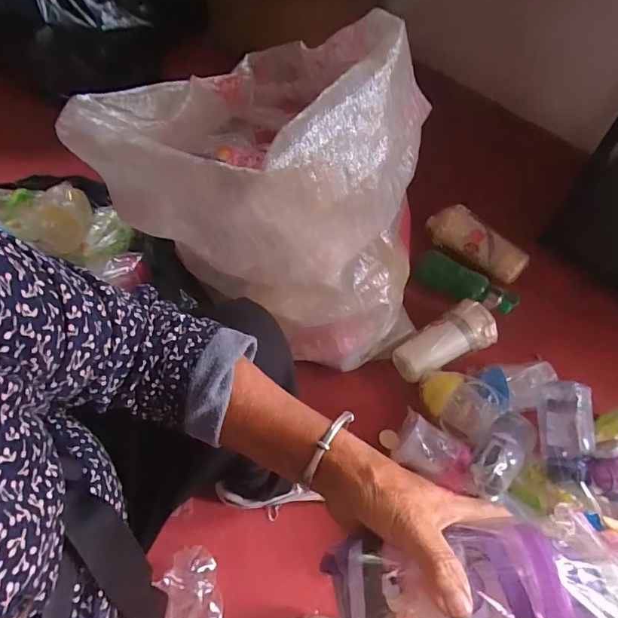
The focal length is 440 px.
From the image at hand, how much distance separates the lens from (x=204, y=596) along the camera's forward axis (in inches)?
24.34

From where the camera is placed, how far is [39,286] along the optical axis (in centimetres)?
24.2

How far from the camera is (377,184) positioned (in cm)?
43.9

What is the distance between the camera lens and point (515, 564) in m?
0.25

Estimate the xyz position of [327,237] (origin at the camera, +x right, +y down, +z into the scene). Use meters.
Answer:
(0.019, -0.074, 0.467)

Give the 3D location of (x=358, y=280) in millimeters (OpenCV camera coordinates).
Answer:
(70, -40, 637)

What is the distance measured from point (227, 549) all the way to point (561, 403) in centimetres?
59.2

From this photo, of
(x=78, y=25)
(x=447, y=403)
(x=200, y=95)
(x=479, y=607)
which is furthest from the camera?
(x=78, y=25)

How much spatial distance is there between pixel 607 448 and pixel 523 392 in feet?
0.47

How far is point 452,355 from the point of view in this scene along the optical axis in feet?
2.75

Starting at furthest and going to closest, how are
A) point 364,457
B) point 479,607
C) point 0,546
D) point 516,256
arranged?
1. point 516,256
2. point 364,457
3. point 479,607
4. point 0,546

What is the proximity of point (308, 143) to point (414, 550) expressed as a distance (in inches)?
11.88

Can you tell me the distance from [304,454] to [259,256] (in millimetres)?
224

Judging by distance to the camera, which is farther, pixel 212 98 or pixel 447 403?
pixel 447 403

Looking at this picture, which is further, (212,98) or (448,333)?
(448,333)

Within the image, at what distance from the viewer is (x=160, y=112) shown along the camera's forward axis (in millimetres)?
615

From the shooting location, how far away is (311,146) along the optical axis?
1.208 feet

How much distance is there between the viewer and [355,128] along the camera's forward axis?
1.299ft

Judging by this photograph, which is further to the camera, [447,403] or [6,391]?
[447,403]

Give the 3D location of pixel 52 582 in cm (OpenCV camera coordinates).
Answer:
(-13.4, 14.2, 21.9)

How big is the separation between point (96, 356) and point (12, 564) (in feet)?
0.42

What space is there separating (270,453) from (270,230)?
0.680 feet

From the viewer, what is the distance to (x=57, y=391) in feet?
0.88
